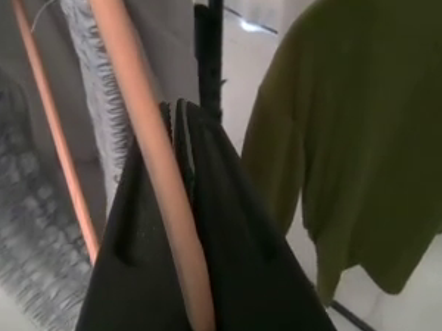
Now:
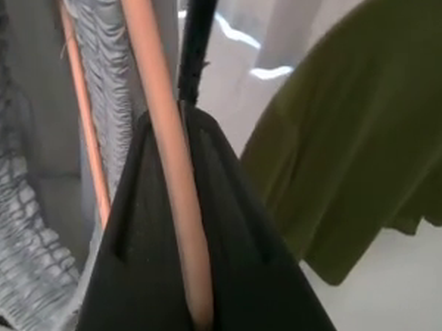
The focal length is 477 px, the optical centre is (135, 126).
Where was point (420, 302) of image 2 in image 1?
out of view
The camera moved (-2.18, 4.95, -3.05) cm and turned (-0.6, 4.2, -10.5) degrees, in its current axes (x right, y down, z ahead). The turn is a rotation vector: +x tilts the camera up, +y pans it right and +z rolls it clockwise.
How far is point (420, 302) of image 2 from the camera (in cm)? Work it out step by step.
In image 1: out of view, so can't triangulate
Depth ≈ 116.2 cm
